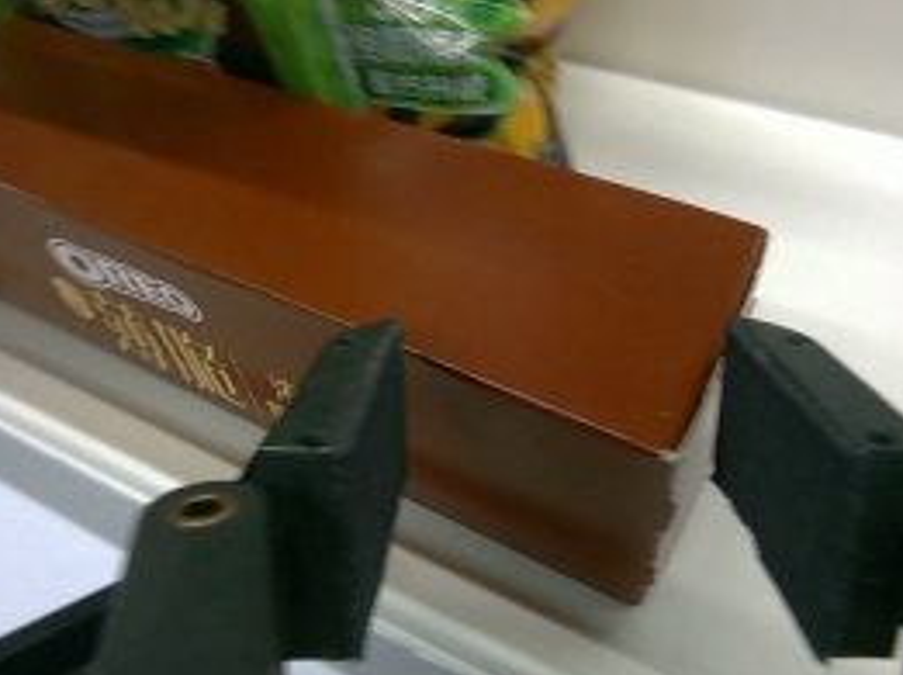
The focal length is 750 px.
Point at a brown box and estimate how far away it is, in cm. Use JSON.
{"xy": [209, 216], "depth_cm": 13.5}
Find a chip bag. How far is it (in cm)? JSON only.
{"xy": [392, 12], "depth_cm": 17.3}
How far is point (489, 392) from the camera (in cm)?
9.1
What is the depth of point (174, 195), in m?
0.139
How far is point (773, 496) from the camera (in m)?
0.084
